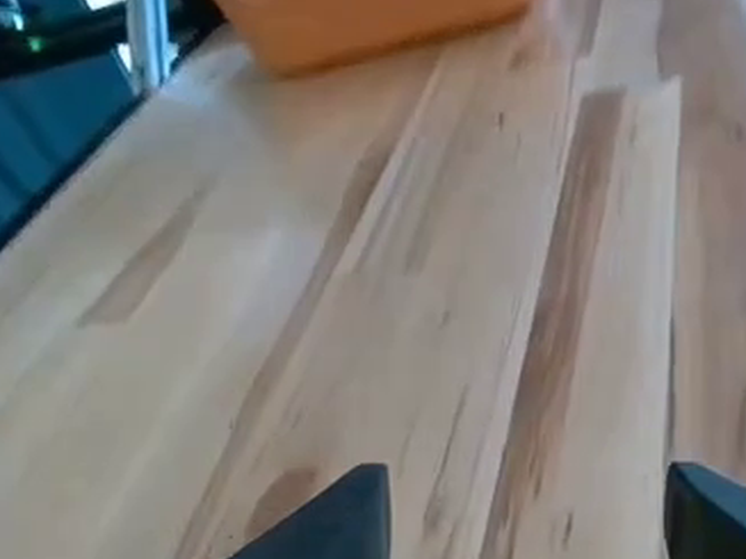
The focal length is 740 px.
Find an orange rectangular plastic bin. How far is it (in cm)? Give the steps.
Location: (322, 10)
Edge pixels: (226, 13), (514, 13)
Span in the image = 514 - 226 = 288 px
Actual span ≈ 16.3 cm
Depth = focal length × actual span / span in the image = 740 × 16.3 / 288 = 41.9 cm
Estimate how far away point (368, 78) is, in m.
0.418
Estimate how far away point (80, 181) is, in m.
0.438
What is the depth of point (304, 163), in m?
0.369
